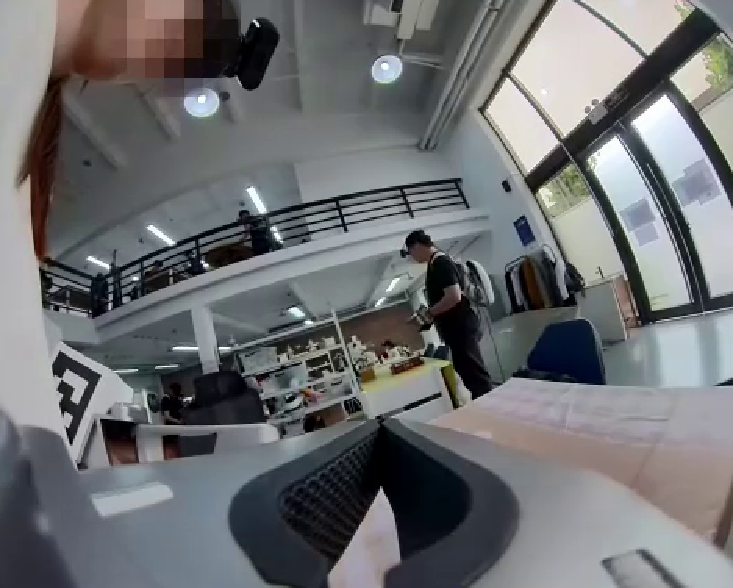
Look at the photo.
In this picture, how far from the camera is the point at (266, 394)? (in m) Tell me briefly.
The camera is 3.39 m from the point at (266, 394).

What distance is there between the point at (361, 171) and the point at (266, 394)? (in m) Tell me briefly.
My estimate is 4.51 m.

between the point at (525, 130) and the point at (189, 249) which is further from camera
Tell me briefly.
The point at (189, 249), by depth.

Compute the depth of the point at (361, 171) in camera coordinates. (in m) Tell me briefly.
About 4.60 m.

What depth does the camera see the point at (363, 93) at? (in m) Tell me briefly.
It's roughly 4.28 m from the lens.

